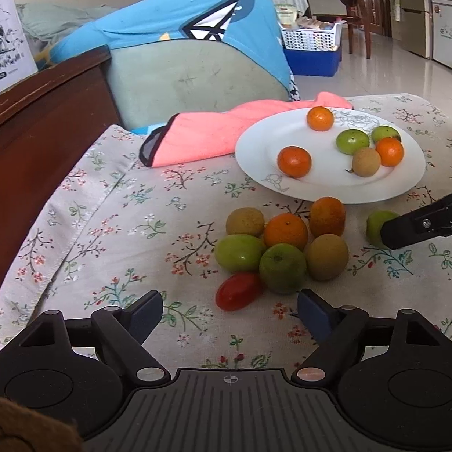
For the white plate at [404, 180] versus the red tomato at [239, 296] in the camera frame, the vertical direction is up.
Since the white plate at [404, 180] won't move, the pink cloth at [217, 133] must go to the right in the image to meet it.
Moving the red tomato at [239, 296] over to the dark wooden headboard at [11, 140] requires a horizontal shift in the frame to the left.
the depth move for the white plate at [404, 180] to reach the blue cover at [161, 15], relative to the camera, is farther
